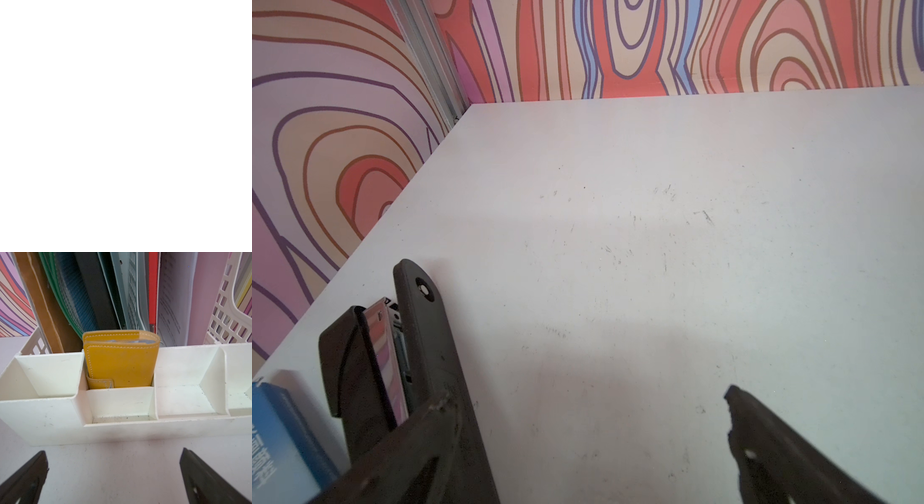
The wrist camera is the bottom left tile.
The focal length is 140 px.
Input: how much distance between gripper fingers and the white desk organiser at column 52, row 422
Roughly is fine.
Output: 3 inches.
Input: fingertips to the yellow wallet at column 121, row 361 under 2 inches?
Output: No.
